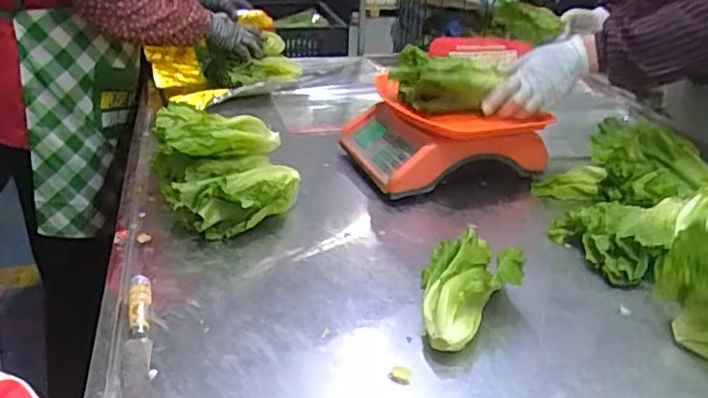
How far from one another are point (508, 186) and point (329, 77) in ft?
2.255

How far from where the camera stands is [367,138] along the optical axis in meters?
1.130

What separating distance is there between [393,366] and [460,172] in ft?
1.360

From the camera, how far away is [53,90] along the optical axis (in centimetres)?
126.6

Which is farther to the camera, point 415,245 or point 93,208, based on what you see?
point 93,208

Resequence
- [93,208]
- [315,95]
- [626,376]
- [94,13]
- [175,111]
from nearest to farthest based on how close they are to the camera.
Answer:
[626,376] → [175,111] → [94,13] → [93,208] → [315,95]

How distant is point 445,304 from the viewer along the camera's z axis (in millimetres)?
693

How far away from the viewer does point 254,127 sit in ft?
3.287

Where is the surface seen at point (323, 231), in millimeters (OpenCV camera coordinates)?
(-46, 49, 942)

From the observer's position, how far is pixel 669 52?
38.42 inches

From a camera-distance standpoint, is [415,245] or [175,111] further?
[175,111]

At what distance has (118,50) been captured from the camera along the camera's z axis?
1319 mm

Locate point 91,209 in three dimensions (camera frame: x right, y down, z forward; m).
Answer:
(-0.562, 0.022, 1.343)

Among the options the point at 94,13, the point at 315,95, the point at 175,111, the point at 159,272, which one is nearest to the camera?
the point at 159,272

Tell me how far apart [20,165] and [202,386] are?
0.983 meters

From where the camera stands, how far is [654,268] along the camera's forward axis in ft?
2.564

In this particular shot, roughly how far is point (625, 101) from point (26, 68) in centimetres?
124.2

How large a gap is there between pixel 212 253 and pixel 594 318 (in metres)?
0.503

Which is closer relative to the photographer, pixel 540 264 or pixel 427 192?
pixel 540 264

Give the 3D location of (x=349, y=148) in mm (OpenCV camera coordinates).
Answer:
(-8, -92, 1131)

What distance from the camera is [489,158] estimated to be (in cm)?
100.2

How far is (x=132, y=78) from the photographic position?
55.71 inches

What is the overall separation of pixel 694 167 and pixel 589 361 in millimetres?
557
